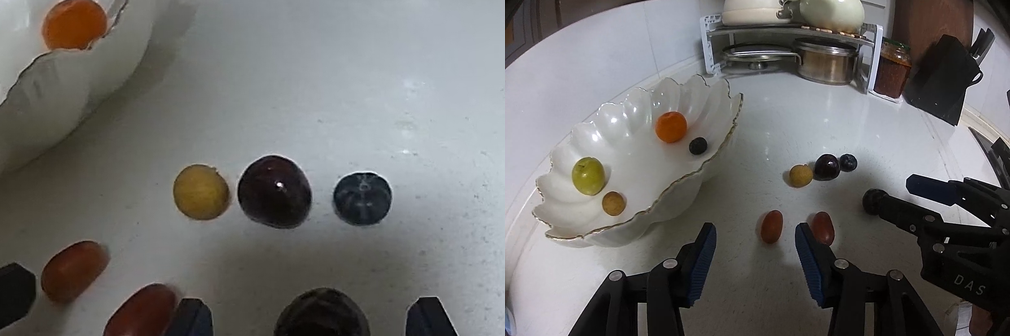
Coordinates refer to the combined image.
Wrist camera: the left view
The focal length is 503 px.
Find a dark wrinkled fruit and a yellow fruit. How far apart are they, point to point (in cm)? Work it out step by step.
Dark wrinkled fruit: pixel (320, 332), depth ≈ 14.2 cm
Yellow fruit: pixel (202, 192), depth ≈ 19.5 cm
Gap in the image plane ≈ 6.0 cm
Depth gap = 19.5 - 14.2 = 5.3 cm
Distance = √(gap in the image plane² + depth gap²) = √(6.0² + 5.3²) = 8.0 cm
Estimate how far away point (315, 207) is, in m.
0.202
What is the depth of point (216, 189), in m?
0.196
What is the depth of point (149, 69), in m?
0.295
